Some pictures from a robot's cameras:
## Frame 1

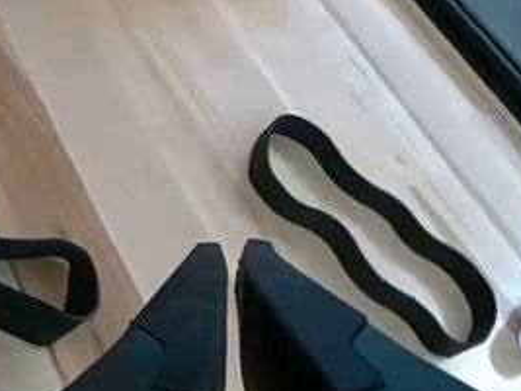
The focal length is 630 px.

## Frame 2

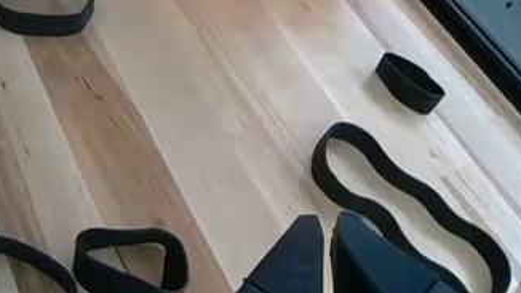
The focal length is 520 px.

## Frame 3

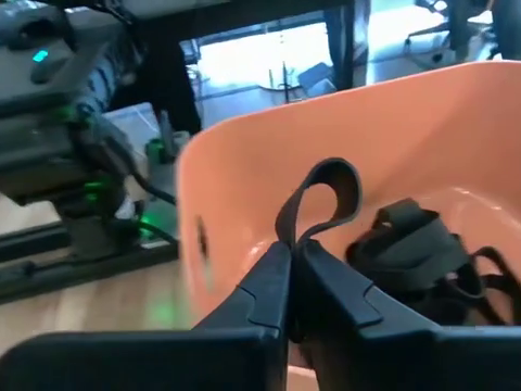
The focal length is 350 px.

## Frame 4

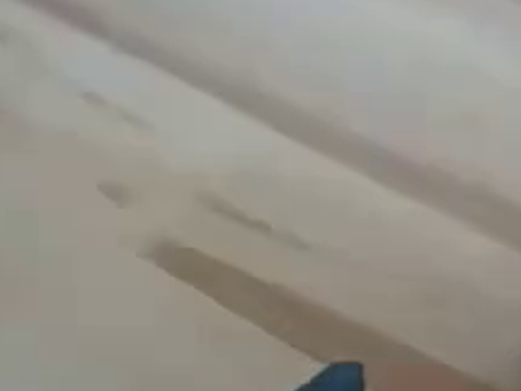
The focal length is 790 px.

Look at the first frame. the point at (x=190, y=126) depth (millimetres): 317
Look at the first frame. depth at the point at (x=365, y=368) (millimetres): 67
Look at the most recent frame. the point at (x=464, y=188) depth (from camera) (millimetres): 179
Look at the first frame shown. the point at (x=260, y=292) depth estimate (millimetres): 87
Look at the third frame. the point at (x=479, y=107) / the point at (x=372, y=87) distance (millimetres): 96
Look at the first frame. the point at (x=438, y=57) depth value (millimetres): 460
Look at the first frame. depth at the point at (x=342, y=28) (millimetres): 427
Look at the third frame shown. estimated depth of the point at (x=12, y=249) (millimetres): 333
